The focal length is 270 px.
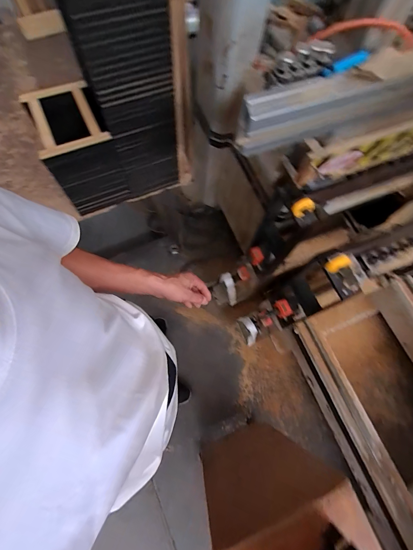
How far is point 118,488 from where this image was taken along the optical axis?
28.5cm

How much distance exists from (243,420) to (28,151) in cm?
158.5

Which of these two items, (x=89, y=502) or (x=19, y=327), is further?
(x=89, y=502)

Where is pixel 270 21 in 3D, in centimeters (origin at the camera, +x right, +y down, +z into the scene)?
(24.9, -98.3, 103.1)

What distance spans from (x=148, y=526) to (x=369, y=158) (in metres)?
1.722

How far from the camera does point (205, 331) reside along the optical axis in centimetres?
156.1

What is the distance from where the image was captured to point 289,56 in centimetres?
36.7

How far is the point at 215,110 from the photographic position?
1217 mm

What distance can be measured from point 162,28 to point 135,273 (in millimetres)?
491

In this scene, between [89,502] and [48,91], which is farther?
[48,91]

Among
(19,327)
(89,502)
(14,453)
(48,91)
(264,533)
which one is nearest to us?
(14,453)

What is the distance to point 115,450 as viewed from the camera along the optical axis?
267 mm

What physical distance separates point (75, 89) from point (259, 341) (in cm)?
137.6

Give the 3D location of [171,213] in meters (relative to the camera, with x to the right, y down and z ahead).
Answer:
(-0.231, -0.405, 1.764)

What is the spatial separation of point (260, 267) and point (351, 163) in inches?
20.63

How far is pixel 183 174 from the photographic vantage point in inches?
40.84

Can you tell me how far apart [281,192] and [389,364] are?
142.9 cm

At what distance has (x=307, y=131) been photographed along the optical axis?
1.472ft

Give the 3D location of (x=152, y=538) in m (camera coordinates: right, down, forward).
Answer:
(-0.251, 1.225, 1.236)

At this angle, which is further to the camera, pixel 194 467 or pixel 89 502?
pixel 194 467

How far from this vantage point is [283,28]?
1058mm

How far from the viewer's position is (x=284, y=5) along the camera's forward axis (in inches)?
46.75

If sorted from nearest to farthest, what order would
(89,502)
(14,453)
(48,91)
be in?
(14,453)
(89,502)
(48,91)
